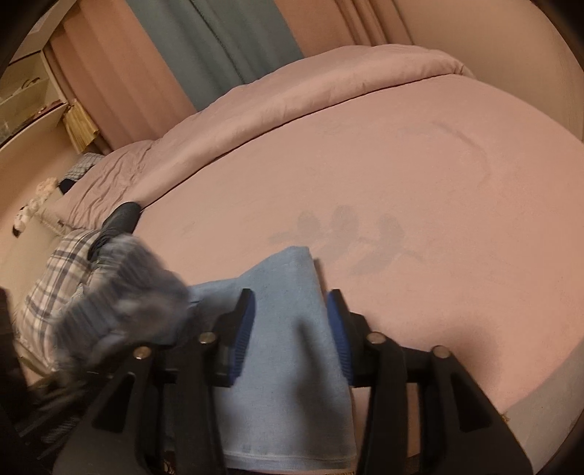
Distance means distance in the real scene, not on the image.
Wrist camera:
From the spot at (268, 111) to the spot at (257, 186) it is 305 millimeters.
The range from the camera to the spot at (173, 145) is 966 millimeters.
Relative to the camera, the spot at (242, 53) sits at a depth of 969 millimeters.
